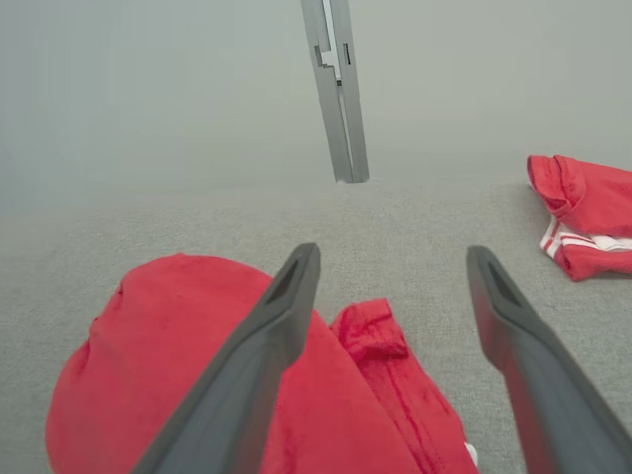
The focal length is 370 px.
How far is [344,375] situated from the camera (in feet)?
0.638

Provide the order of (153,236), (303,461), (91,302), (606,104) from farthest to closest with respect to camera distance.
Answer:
(606,104)
(153,236)
(91,302)
(303,461)

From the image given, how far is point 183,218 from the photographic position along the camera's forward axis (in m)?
0.463

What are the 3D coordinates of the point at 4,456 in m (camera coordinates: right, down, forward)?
(-0.185, 0.131, 0.249)

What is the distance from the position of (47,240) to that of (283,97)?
1.475 feet

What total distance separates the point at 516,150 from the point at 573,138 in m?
0.106

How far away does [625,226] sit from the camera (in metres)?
0.258

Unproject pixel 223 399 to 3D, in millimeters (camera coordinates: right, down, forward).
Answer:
(-15, 28, 68)

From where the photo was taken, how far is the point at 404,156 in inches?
29.25

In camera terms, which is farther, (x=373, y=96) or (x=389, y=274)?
(x=373, y=96)

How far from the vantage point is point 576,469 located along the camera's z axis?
50mm

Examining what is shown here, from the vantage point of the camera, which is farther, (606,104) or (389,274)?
(606,104)

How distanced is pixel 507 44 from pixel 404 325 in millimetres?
576

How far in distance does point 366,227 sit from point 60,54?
798mm

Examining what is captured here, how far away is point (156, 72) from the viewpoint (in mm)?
781

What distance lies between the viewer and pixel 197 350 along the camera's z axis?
19.9 cm

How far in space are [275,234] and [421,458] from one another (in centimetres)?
25.6

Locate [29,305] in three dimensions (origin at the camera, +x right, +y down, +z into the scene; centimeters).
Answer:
(-25.0, 6.0, 37.0)

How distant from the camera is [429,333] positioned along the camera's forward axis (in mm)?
245

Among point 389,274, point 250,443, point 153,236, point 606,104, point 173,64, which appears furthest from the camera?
point 173,64

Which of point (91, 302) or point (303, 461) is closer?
point (303, 461)

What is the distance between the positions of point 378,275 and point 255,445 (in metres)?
0.239

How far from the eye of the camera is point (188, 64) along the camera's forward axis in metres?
0.754
